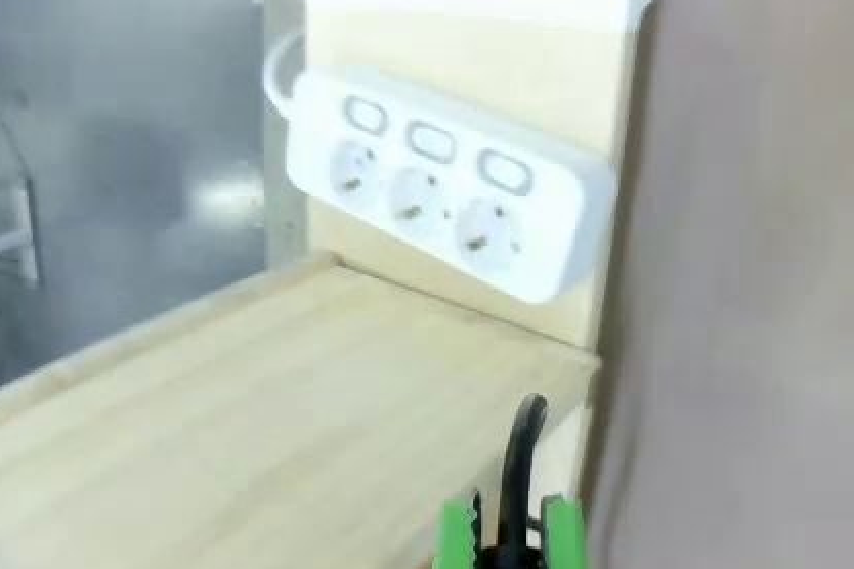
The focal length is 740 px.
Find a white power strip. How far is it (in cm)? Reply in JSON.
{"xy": [492, 195], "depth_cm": 33.4}
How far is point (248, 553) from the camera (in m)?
0.232
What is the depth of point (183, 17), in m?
1.930
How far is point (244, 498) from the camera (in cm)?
25.6
